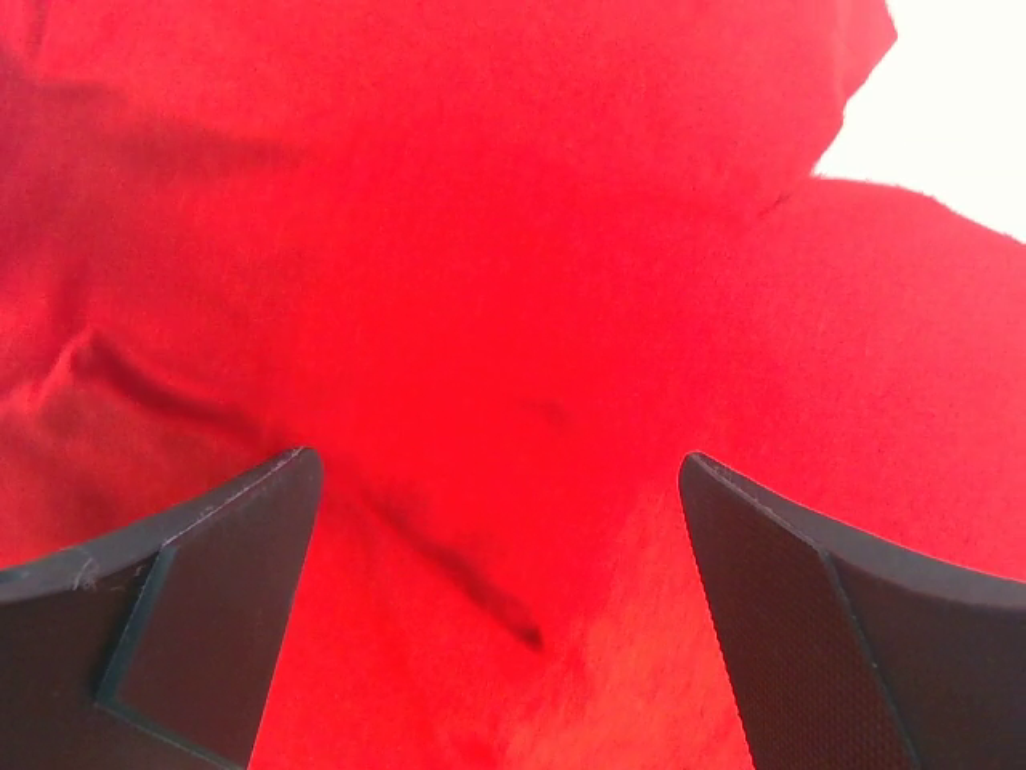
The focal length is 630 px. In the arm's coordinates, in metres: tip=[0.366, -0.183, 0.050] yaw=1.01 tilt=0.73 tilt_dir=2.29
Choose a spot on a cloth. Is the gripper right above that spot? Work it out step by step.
Cloth: at (510, 255)
Spot straight below the gripper: (467, 434)
Error right in the image ≈ 0.011 m
Error up in the image ≈ 0.050 m
Image right, in the arm's axes = (cos(yaw), sin(yaw)) = (cos(1.01), sin(1.01)) = (0.532, 0.847)
Image up, in the arm's axes = (-sin(yaw), cos(yaw)) = (-0.847, 0.532)
Move = error right × image right + error up × image up = 0.011 × (0.532, 0.847) + 0.050 × (-0.847, 0.532) = (-0.036, 0.036) m
Goal = tip + move = (0.366, -0.183) + (-0.036, 0.036) = (0.330, -0.147) m
Distance to move = √((-0.036)² + 0.036²) = 0.051 m
Lined up (within 0.02 m)? 0.051 ≥ 0.02, so no
